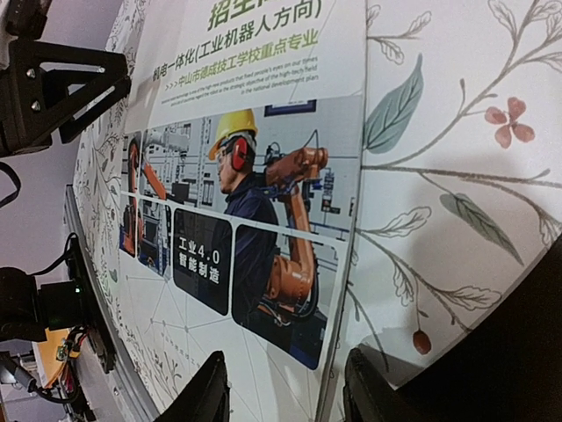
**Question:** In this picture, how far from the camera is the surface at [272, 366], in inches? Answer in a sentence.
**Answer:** I'd estimate 4.7 inches.

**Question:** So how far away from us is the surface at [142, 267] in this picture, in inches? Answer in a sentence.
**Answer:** Its depth is about 8.0 inches.

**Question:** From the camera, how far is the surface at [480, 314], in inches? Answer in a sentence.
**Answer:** Its depth is about 2.7 inches.

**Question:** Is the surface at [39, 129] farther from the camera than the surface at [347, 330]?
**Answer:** yes

